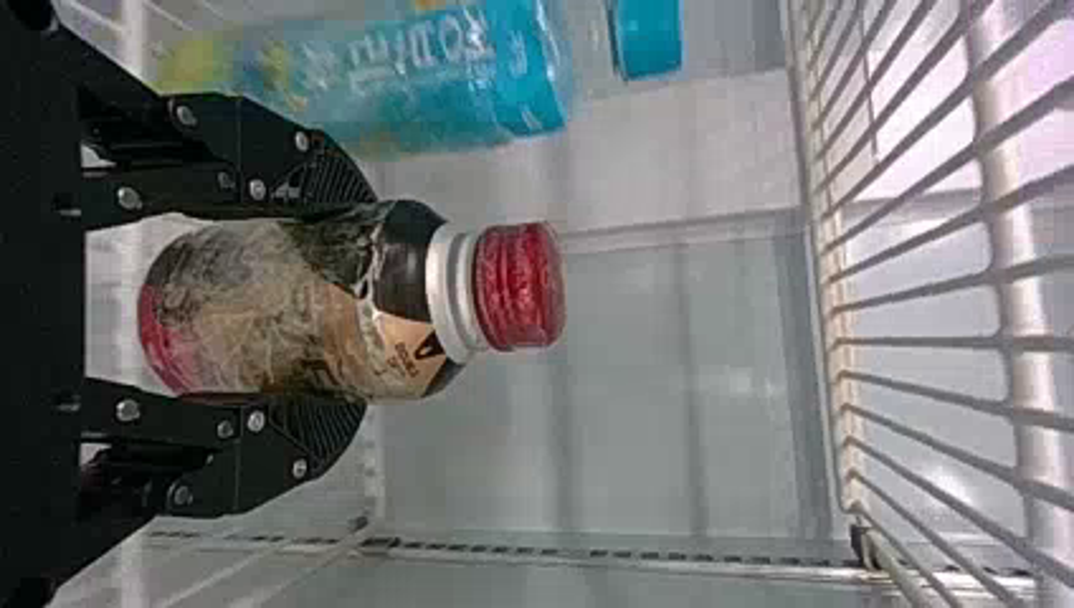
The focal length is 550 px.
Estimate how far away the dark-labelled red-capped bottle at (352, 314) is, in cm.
14.9
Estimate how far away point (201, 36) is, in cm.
21.7
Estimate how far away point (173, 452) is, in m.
0.110
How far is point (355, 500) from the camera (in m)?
0.341
